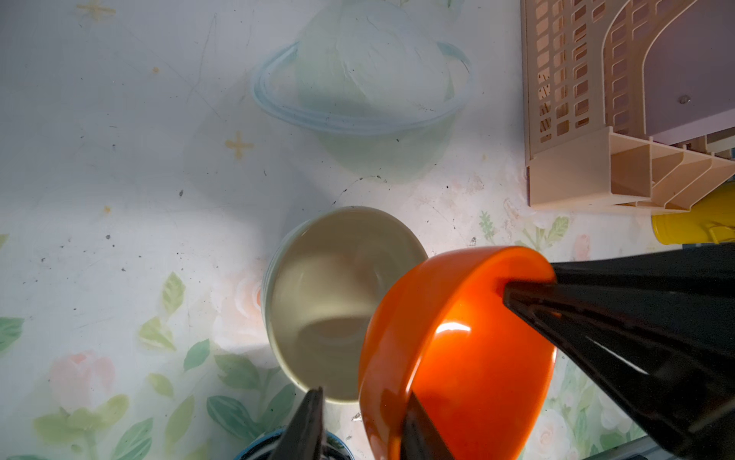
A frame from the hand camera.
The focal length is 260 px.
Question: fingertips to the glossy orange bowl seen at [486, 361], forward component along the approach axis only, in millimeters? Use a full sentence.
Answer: In the gripper's forward direction, the gap from the tips to the glossy orange bowl seen at [486, 361] measures 36 millimeters.

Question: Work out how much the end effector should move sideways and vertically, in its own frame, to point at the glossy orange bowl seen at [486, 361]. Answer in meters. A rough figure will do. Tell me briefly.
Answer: Shift 0.07 meters right and 0.03 meters down.

